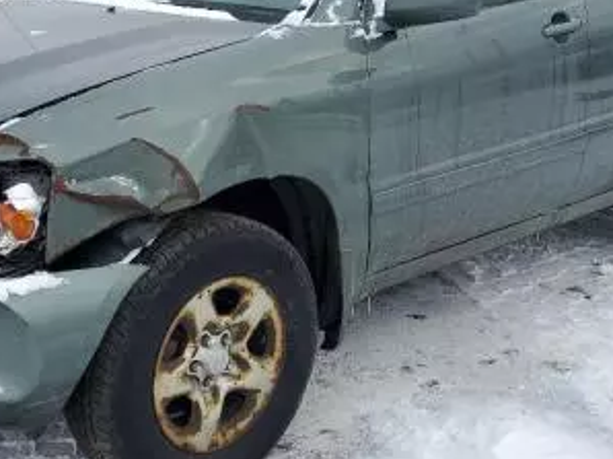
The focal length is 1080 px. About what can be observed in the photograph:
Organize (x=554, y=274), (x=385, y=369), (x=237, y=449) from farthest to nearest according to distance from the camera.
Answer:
1. (x=554, y=274)
2. (x=385, y=369)
3. (x=237, y=449)

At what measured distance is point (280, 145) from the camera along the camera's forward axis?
288 centimetres

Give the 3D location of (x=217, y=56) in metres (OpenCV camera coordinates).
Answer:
(-0.24, -0.46, 2.82)

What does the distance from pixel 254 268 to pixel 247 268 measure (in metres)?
0.02

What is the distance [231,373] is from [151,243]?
0.49 m

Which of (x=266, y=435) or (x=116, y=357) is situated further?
(x=266, y=435)

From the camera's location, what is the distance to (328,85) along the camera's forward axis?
2991mm

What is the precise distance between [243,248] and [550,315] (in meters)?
1.77

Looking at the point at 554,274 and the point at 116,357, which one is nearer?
the point at 116,357

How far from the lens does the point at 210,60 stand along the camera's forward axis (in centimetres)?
280

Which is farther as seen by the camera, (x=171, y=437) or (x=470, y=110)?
(x=470, y=110)

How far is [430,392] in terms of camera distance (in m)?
3.53

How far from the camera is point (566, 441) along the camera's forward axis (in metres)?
3.24

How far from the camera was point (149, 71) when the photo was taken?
8.82ft

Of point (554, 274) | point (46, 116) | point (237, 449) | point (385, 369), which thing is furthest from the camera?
point (554, 274)

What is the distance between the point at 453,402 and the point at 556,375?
424mm

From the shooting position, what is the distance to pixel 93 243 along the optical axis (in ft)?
8.38

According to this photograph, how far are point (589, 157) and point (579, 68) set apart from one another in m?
0.35

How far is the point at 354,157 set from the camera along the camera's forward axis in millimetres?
3079

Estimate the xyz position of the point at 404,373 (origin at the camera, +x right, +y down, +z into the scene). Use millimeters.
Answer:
(324, 479, 3667)

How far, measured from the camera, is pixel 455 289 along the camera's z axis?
441 centimetres

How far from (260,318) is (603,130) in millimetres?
1712

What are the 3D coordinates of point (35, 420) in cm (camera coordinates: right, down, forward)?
(-64, 45, 256)
